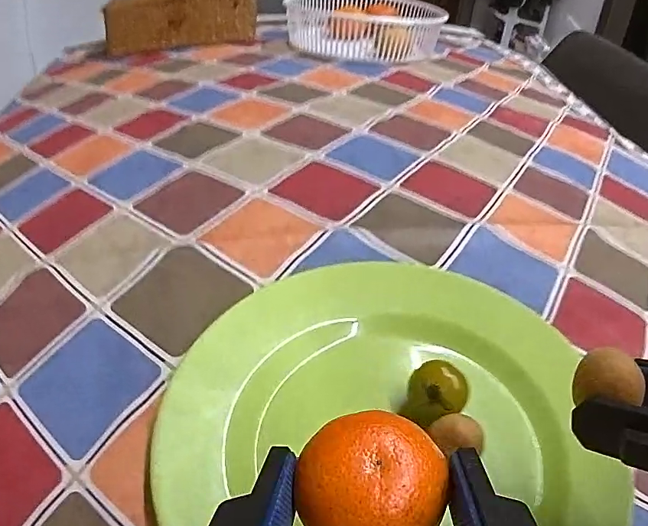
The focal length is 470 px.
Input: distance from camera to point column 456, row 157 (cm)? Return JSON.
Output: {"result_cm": 42.8}
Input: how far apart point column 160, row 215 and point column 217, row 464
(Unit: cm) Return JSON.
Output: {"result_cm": 21.1}
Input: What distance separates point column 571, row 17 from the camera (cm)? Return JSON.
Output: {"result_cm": 160.0}
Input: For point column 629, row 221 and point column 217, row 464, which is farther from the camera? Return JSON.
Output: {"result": "point column 629, row 221"}
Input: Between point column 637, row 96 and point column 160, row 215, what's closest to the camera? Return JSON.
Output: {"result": "point column 160, row 215"}
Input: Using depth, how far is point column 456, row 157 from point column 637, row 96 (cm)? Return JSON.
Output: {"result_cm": 38.2}
